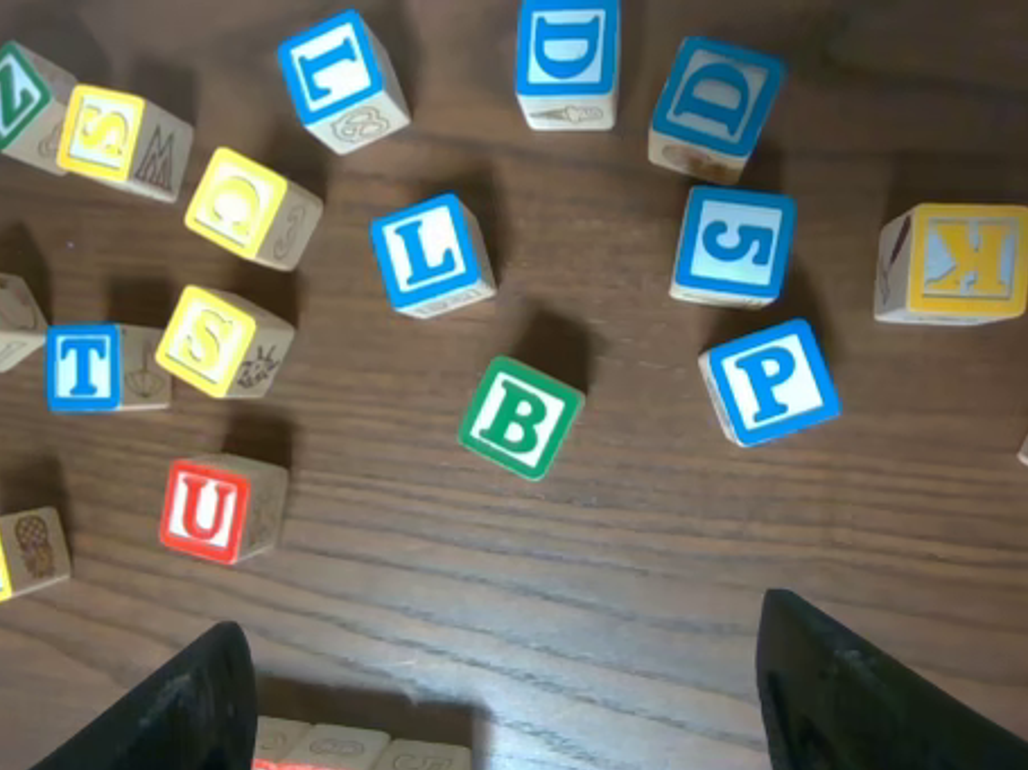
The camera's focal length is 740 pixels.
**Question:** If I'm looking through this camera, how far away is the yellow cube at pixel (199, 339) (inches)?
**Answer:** ~9.8 inches.

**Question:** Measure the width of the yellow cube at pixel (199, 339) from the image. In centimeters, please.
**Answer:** ~4.0 centimeters.

